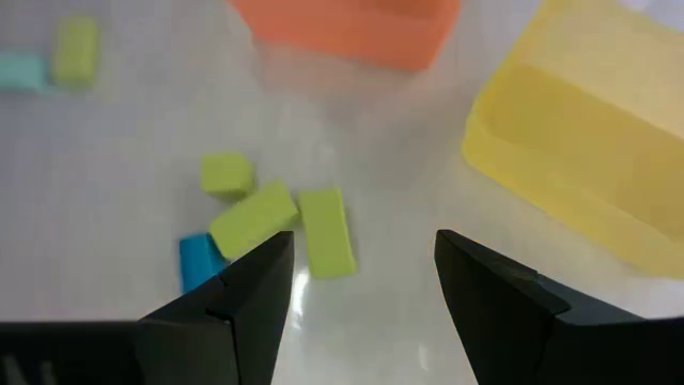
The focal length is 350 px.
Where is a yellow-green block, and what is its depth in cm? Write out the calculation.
Pixel: (264, 214)
Edge pixels: (216, 243), (291, 198)
Size in pixels = sqrt((291 - 216)^2 + (243 - 198)^2) = 87 px
Physical size: about 5.9 cm
Depth = focal length * physical size / size in pixels = 350 * 5.9 / 87 = 23.7 cm
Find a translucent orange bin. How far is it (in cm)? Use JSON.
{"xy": [388, 32], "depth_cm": 24.9}
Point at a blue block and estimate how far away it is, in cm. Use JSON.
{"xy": [22, 67], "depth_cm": 31.0}
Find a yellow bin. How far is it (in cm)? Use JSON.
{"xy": [575, 134], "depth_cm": 26.7}
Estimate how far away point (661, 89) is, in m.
0.243
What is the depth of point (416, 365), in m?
0.237
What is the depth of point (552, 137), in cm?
26.8
